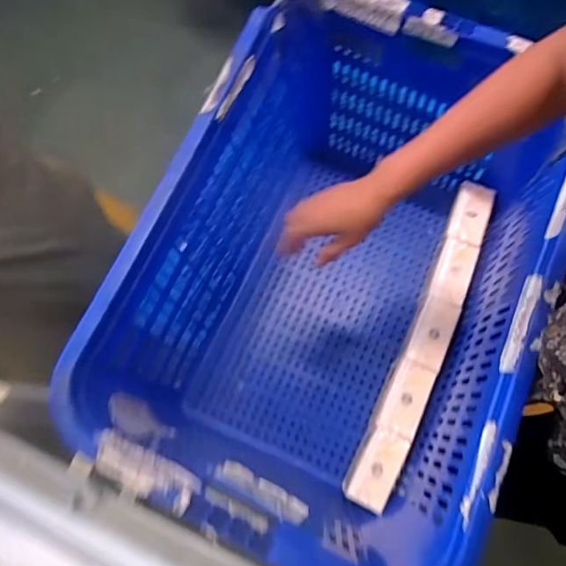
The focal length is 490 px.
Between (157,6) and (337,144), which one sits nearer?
(337,144)

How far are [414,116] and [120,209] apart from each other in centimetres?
101.6

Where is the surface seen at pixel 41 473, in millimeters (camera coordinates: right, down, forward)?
(-246, 195, 517)

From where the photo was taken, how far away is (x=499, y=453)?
0.509m

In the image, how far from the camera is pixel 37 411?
664 millimetres

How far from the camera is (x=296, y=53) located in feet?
2.694

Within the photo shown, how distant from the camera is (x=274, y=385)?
0.892m

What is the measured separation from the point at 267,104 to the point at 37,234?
0.502 m

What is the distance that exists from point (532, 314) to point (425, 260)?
392 mm

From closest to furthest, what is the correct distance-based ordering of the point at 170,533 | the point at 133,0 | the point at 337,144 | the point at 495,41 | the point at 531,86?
the point at 531,86, the point at 170,533, the point at 495,41, the point at 337,144, the point at 133,0

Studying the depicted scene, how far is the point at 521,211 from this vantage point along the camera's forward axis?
722 millimetres

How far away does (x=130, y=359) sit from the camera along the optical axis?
0.689 metres

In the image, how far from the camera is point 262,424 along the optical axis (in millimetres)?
874

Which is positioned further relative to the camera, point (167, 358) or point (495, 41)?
point (167, 358)

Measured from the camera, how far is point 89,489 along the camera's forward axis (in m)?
0.529

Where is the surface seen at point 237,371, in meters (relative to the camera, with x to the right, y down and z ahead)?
(-0.082, 0.163, 0.899)

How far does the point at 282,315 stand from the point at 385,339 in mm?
199

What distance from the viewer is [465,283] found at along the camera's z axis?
83.3 centimetres

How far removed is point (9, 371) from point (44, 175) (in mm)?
419

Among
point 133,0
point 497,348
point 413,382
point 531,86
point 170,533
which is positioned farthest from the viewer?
point 133,0

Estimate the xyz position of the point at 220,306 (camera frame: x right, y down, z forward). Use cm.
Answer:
(-11.6, 4.4, 92.0)

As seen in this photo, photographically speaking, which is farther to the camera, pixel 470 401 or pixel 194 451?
pixel 194 451

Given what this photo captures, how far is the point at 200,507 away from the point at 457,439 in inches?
12.76
